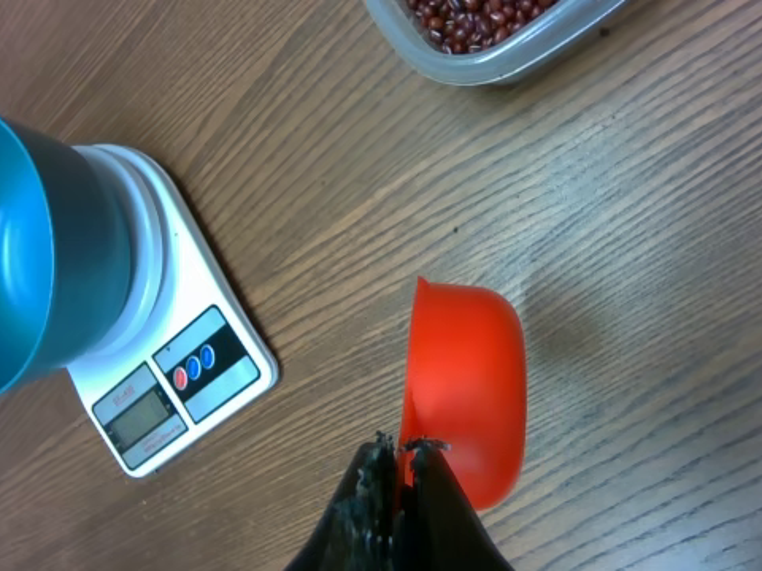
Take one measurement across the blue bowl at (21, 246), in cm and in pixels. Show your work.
Real span ≈ 13.4 cm
Edges: (21, 127), (21, 383)
Apparent span = 383 − 127 = 256 px
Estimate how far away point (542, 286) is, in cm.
27.1
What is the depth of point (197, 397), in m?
0.339
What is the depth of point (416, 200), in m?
0.296
